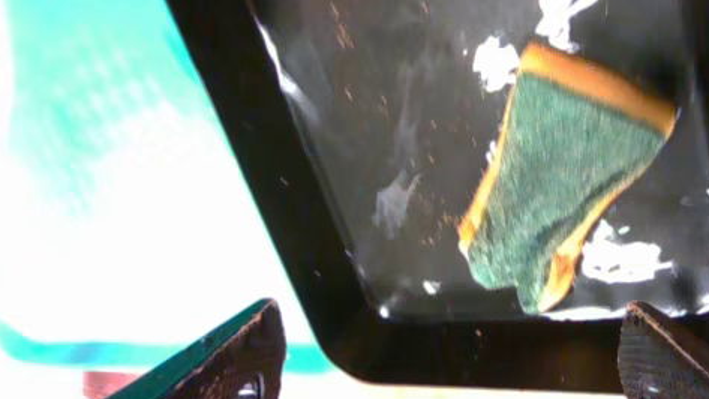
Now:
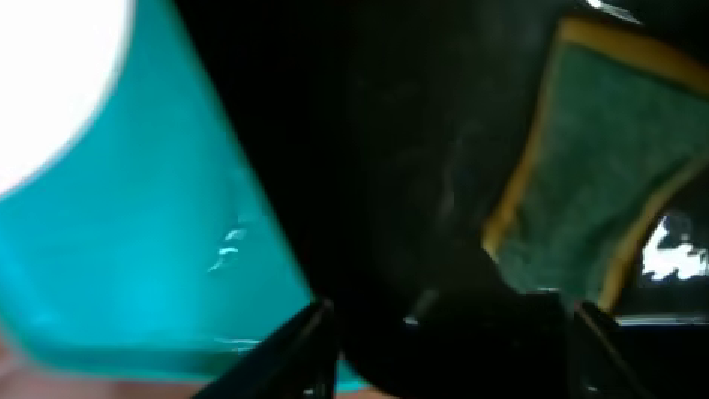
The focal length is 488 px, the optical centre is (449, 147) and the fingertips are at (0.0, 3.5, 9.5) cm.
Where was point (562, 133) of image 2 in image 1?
[519, 147]
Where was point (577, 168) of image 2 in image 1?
[532, 178]
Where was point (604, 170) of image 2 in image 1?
[554, 180]
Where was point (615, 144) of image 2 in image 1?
[563, 158]
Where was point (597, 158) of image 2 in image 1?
[548, 169]
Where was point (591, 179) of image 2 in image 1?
[543, 187]
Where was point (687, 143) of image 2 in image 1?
[622, 159]
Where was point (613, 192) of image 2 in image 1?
[562, 199]
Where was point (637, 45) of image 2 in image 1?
[583, 75]
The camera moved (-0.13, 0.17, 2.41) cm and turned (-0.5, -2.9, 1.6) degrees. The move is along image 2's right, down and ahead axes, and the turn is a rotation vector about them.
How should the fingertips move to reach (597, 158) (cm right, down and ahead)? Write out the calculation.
In image 1: (548, 169)
Lens distortion: small
Corrected for the turn = (548, 169) rotated by (0.5, 2.9, -1.6) degrees = (574, 162)
Disparity in x = 574 - 597 = -23 px
Pixels from centre = 574 - 449 = 125 px
Depth = (focal length * move right - pixels from centre * move ahead) / disparity = (488 * (-0.13) - 125 * 2.41) / (-23) = (-63.44 - 301.25) / (-23) = -364.69 / (-23) = 15.9 cm
Right of the camera = (x - centre x) * depth / focal length = (597 - 449) * 15.9 / 488 = 4.8 cm
Down from the camera = (y - centre y) * depth / focal length = (158 - 147) * 15.9 / 488 = 0.4 cm
From the fingertips = (right, down, depth) - fingertips = (4.8, 0.4, 15.9) - (0.0, 3.5, 9.5) = (4.8, -3.1, 6.4) cm
If I closed now, would that point be between the fingertips? no
